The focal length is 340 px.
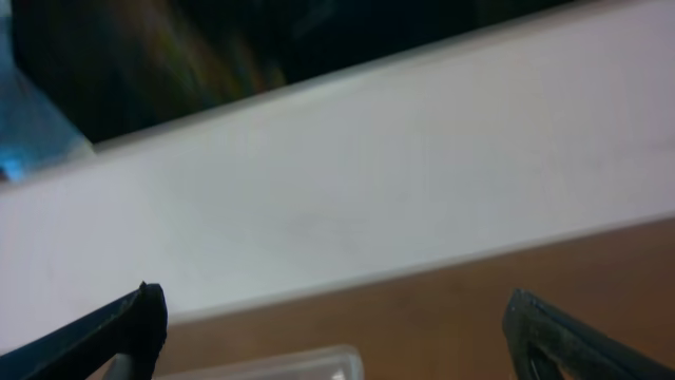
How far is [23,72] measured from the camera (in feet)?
2.26

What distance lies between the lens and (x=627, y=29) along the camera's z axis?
0.53 m

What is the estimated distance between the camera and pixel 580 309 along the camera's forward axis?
1.379ft

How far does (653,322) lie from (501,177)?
280 millimetres

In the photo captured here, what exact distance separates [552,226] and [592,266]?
112mm

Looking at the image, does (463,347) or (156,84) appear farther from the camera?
(156,84)

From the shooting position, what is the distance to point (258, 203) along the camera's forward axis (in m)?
0.64

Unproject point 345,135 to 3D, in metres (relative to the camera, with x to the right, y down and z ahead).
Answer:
(0.019, -0.092, 0.597)

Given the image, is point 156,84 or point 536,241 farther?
point 156,84

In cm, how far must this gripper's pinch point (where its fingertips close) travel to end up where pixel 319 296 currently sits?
56.5

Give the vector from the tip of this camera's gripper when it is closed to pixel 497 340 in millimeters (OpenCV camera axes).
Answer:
(196, 148, 314)

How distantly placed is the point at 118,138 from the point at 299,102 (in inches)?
15.13

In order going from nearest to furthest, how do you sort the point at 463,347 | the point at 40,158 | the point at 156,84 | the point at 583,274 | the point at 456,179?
the point at 463,347 < the point at 583,274 < the point at 456,179 < the point at 156,84 < the point at 40,158

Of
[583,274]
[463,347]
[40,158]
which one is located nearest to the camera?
[463,347]

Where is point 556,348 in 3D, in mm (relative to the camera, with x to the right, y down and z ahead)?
(48, 35, 74)

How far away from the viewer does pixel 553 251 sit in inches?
22.31

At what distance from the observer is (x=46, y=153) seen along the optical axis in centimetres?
72.1

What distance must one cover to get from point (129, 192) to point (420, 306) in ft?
1.88

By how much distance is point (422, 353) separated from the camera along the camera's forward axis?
1.387 feet

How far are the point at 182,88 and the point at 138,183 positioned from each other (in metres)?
0.20

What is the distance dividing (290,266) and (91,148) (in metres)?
0.47

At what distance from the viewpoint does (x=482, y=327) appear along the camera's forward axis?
0.44 meters

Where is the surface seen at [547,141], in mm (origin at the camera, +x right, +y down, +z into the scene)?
(358, -78, 570)

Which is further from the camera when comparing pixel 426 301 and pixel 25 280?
pixel 25 280

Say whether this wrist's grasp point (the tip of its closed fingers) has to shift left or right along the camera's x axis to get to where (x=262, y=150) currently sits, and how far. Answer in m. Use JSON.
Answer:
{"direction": "left", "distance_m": 0.130}

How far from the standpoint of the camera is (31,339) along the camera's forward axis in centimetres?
77.4

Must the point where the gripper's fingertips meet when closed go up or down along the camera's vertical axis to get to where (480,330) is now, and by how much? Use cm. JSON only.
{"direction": "down", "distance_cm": 14.6}
